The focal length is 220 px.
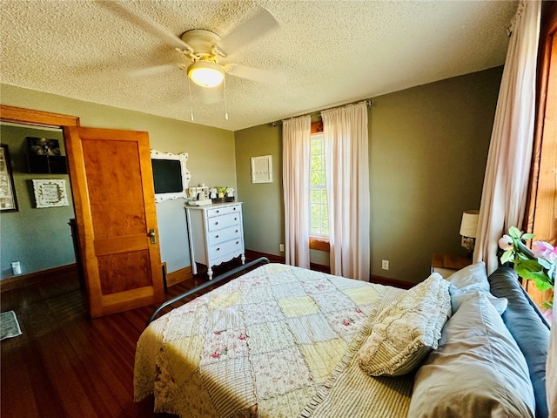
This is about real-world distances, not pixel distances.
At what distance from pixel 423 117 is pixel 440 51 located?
77 centimetres

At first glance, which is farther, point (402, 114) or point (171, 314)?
point (402, 114)

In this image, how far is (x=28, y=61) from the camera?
1.65 meters

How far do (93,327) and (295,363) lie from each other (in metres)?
2.37

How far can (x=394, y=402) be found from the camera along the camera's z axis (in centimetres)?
80

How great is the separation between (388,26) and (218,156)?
300 centimetres

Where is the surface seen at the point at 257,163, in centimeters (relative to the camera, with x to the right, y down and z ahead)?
(-37, -80, 381)

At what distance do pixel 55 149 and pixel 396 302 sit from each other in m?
5.28

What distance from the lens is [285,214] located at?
347cm

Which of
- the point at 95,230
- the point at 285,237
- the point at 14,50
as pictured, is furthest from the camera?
the point at 285,237

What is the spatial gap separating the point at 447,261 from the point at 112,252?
11.5 feet

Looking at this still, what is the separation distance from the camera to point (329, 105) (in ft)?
9.41

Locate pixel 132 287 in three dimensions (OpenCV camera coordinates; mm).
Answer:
(-1739, 940, 2604)

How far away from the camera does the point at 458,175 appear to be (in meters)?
2.28

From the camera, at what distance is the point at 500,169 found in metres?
1.45

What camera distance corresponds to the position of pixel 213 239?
127 inches

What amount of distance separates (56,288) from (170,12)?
3941 mm

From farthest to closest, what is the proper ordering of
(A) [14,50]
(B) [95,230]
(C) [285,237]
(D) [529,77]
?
(C) [285,237] → (B) [95,230] → (A) [14,50] → (D) [529,77]

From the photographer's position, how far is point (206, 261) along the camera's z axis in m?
3.20

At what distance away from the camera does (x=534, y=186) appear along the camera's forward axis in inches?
51.4

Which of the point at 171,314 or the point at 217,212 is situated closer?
the point at 171,314

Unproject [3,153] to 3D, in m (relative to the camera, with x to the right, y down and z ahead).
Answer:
(-4.11, -0.83, 3.26)

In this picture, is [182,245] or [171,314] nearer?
[171,314]
